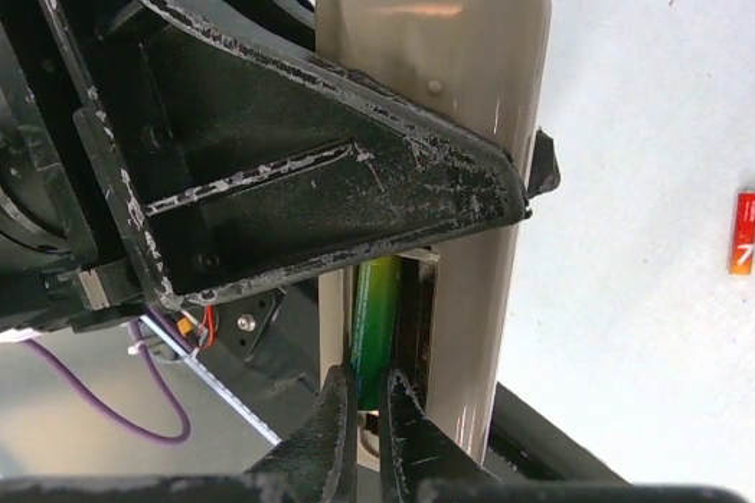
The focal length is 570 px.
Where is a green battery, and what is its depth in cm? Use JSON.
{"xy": [379, 276], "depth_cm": 13.2}
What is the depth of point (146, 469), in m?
0.557
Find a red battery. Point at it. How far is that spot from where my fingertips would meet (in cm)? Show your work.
Where the fingertips would meet: pixel (370, 378), depth ≈ 14.9 cm
Red battery: pixel (748, 202), depth ≈ 29.0 cm
Forward = object depth - fingertip depth = 29.0 - 14.9 = 14.1 cm
Right of the fingertips ≈ 19.5 cm
Down from the fingertips ≈ -7.5 cm
Straight-line distance = sqrt(forward^2 + right^2 + down^2) = sqrt(14.1^2 + 19.5^2 + (-7.5)^2) = 25.2 cm
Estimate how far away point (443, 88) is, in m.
0.111
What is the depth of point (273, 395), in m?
0.465
